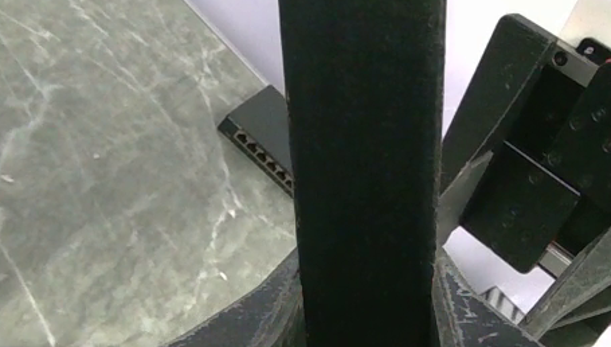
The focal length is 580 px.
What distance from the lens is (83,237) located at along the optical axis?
496 mm

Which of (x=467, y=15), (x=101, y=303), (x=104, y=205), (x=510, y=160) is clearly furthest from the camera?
(x=467, y=15)

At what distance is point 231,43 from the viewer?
797 millimetres

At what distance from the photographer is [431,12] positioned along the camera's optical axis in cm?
8.6

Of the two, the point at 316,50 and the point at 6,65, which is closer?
the point at 316,50

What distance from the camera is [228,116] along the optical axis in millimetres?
650

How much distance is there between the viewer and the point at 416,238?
101mm

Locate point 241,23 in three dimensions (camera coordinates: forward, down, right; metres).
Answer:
(0.796, -0.198, -0.082)

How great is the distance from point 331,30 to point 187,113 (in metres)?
0.575

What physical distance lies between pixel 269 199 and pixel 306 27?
0.556 metres

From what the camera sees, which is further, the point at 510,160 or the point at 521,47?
the point at 510,160

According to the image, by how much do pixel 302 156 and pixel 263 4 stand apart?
71.6 cm

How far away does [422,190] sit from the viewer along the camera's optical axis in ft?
0.322

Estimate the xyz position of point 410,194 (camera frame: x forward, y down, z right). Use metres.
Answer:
(0.098, 0.004, 0.018)

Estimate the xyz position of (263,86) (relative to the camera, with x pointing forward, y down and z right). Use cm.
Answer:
(75.8, -11.0, -5.0)

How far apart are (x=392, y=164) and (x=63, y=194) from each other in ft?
1.516

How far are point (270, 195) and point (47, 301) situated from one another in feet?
0.843

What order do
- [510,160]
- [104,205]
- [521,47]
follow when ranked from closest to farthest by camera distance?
[521,47], [510,160], [104,205]

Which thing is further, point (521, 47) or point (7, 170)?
point (7, 170)

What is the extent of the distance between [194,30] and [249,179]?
8.67 inches

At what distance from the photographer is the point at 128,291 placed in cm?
48.9

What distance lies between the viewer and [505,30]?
0.210m

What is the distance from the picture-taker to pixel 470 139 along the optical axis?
0.214m
